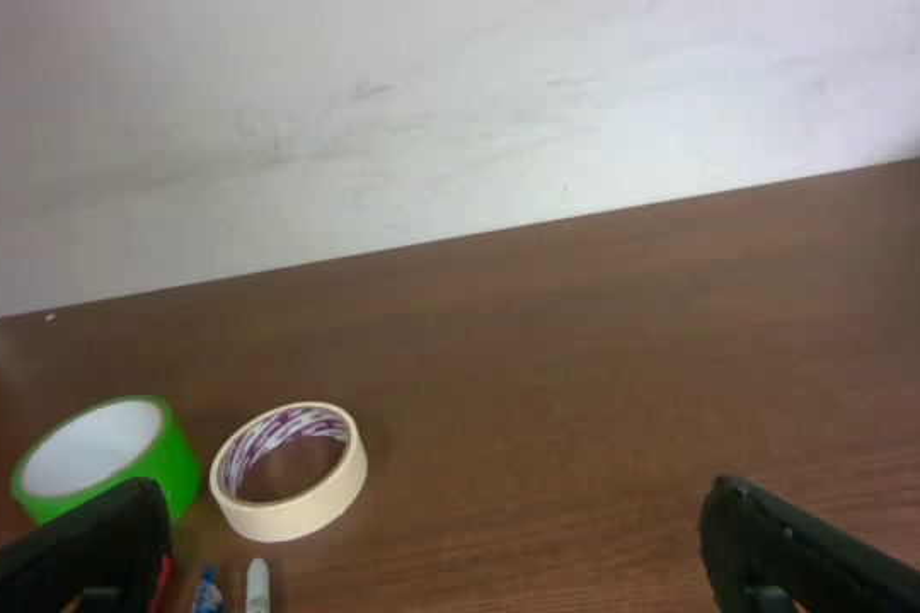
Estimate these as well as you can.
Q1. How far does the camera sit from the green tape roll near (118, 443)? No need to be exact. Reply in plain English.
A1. Measured from the camera, the green tape roll near (118, 443) is 36 cm away.

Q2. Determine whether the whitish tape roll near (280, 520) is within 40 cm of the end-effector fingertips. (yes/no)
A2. Yes.

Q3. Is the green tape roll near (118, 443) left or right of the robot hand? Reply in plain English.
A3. Relative to the gripper, the green tape roll near (118, 443) is on the left.

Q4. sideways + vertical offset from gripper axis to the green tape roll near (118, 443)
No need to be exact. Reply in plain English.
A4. To center the green tape roll near (118, 443) on the tool axis, the gripper moves 21 cm left and 17 cm down.

